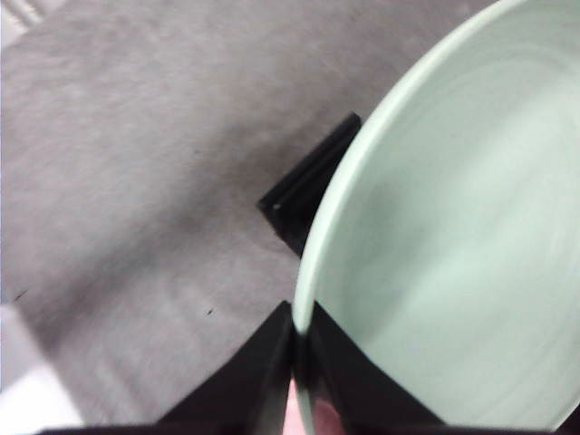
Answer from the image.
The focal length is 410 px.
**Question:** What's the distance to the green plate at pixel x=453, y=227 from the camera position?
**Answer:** approx. 16.9 cm

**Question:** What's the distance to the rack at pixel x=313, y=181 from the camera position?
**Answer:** approx. 34.4 cm

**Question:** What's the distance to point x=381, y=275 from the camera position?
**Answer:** approx. 15.9 cm

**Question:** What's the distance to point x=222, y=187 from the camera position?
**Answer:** approx. 43.6 cm

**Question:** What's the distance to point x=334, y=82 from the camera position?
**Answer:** approx. 45.5 cm

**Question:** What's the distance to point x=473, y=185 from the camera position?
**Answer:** approx. 16.4 cm

